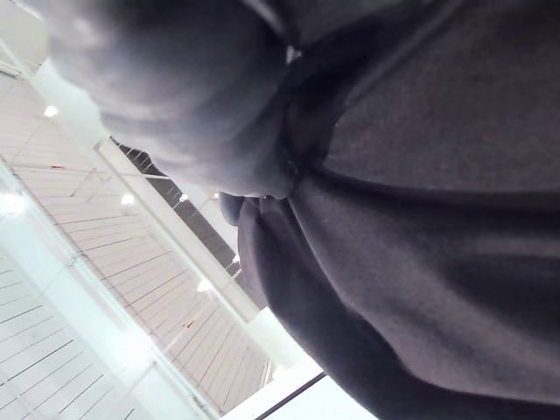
1. What depth does the camera see the spot at pixel 424,342 at? (Unit: mm) Tell me briefly.
The depth is 69 mm.
2. What distance is the spot at pixel 283,150 from the camera at? (Unit: mm) Tell me briefly.
It's 74 mm away.
3. In three-dimensional space, how far apart are the black cloth near 437,219 and the spot at pixel 407,388? (Unit: mm) Tell me briefly.
Around 48 mm, point to point.
4. What's the distance from my viewpoint to the spot at pixel 382,178? (Unit: mm) Tell me briefly.
Approximately 65 mm.
5. Less than 100 mm from the camera: is that where the black cloth near 437,219 is?
Yes.
6. How far is the spot at pixel 355,370 from me, looking through this camera? (Unit: mm) Tell me briefly.
Estimated at 78 mm.
7. Compute the norm of the vector from the spot at pixel 355,370 to the spot at pixel 255,185. (Unit: mm) Tell me briefly.
About 62 mm.
8. 30 mm — is the spot at pixel 255,185 closer than that to the camera?
No.
